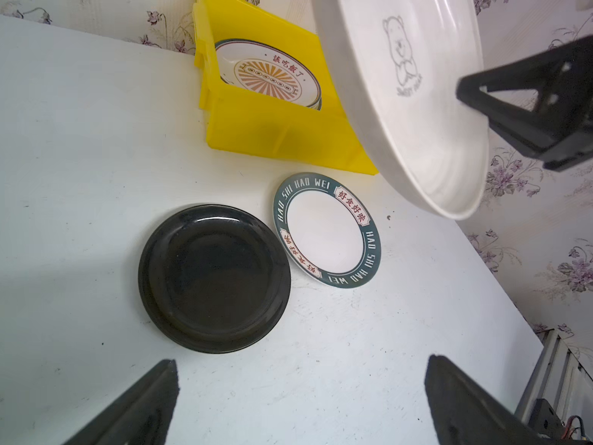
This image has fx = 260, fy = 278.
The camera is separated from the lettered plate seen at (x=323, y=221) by 38.7 centimetres.
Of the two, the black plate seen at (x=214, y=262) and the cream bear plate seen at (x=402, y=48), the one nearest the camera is the cream bear plate.
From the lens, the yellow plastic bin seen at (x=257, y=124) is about 34.1 centimetres away.
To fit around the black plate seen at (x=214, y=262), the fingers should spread 14.8 centimetres.
